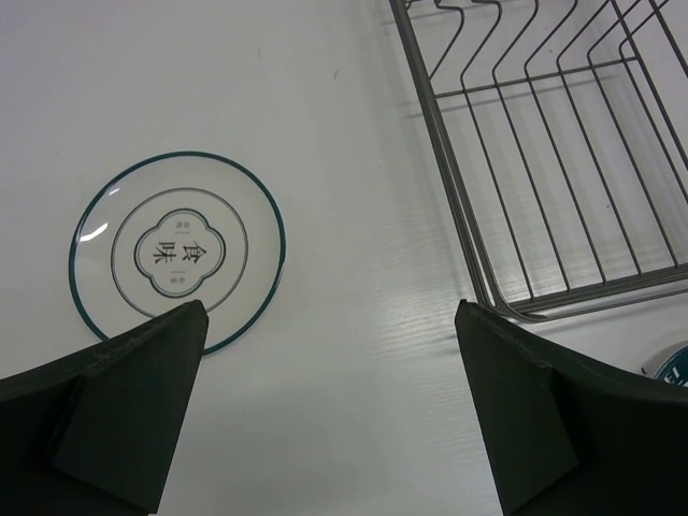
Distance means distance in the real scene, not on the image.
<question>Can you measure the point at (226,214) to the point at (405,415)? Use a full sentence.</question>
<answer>The distance of the point at (226,214) from the point at (405,415) is about 227mm.</answer>
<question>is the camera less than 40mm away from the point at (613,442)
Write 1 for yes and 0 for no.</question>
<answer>0</answer>
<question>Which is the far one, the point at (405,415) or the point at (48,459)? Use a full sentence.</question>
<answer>Of the point at (405,415) and the point at (48,459), the more distant from the viewpoint is the point at (405,415).</answer>
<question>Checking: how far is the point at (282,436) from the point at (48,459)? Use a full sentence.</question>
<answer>The segment joining the point at (282,436) and the point at (48,459) has a length of 276mm.</answer>
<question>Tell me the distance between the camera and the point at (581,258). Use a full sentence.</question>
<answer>From the look of it, the point at (581,258) is 358mm from the camera.</answer>
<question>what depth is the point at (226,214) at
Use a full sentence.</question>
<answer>From the viewpoint of this photo, the point at (226,214) is 373mm away.</answer>
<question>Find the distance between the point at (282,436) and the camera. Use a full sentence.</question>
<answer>From where the picture was taken, the point at (282,436) is about 327mm away.</answer>
